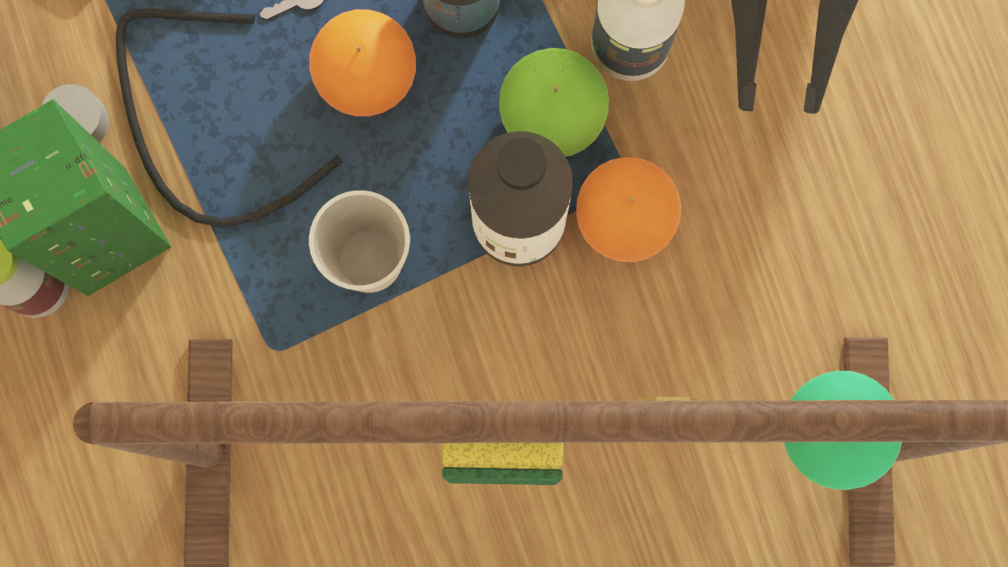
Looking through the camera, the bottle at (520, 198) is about 1.11 m away.
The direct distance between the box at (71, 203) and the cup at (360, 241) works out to 0.26 m.
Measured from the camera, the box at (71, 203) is 1.08 m away.
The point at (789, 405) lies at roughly 0.90 m from the camera.
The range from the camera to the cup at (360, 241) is 1.28 m.
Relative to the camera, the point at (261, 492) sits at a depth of 1.26 m.
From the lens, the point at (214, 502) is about 1.25 m away.
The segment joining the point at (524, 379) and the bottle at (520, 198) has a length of 0.20 m.
